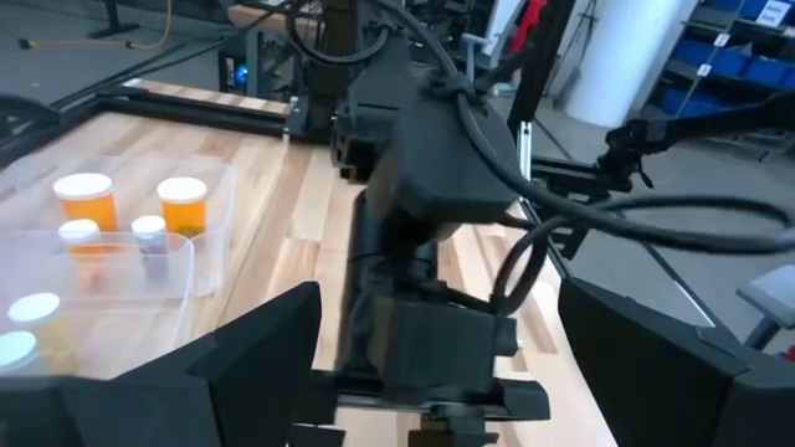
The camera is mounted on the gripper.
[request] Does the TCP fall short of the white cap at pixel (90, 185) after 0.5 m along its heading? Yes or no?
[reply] No.
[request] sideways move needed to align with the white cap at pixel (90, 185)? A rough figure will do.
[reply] 13 in left.
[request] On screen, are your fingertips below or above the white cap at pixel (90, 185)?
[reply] Below.
